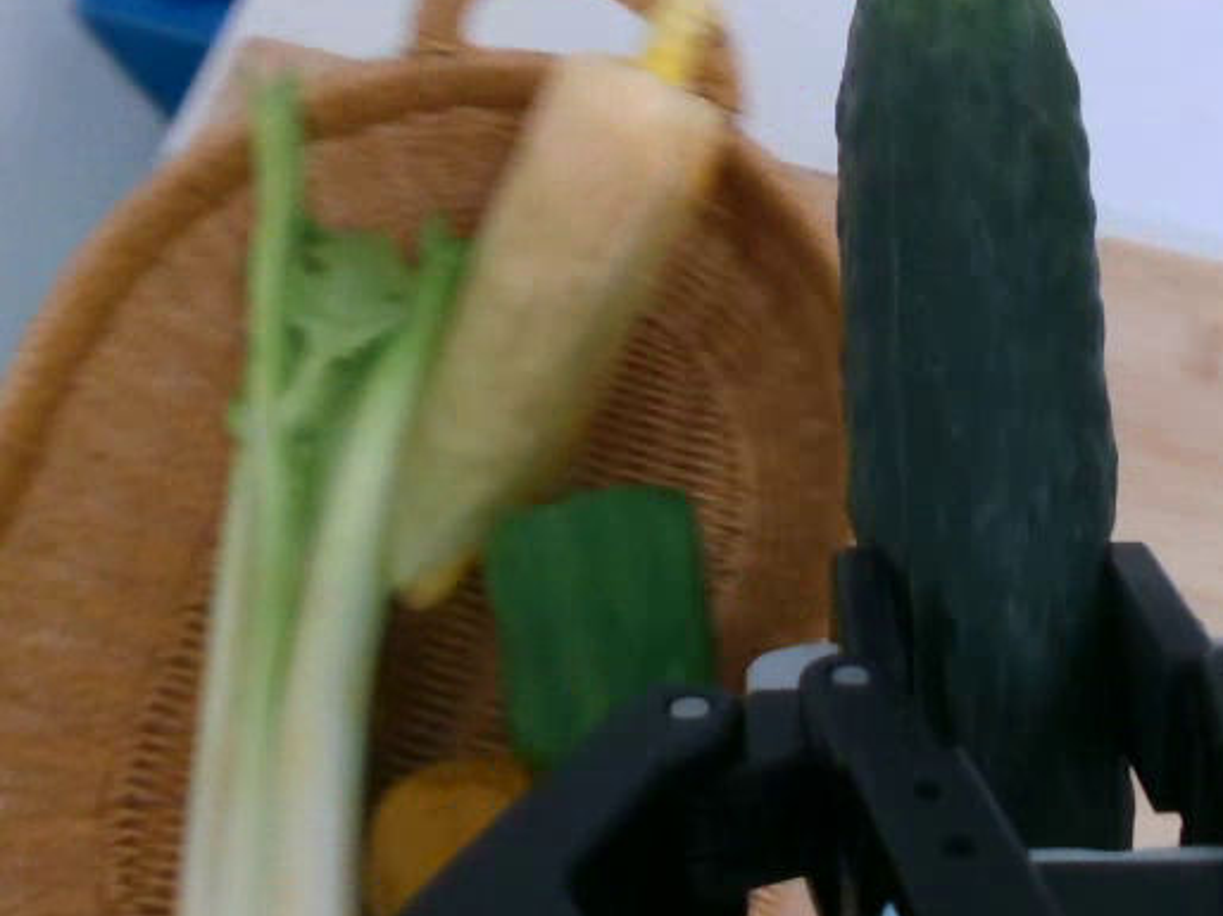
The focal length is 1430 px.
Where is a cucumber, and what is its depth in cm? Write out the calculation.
Position in the image: (974, 348)
Endpoints: (846, 388), (1106, 376)
Apparent span = √((1106 - 846)² + (388 - 376)²) = 260 px
True span ≈ 3.4 cm
Distance = focal length × true span / apparent span = 1430 × 3.4 / 260 = 18.7 cm
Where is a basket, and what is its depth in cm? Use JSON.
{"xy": [108, 610], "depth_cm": 46.2}
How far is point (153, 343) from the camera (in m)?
0.47
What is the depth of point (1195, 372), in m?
0.49
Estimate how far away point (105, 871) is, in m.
0.45
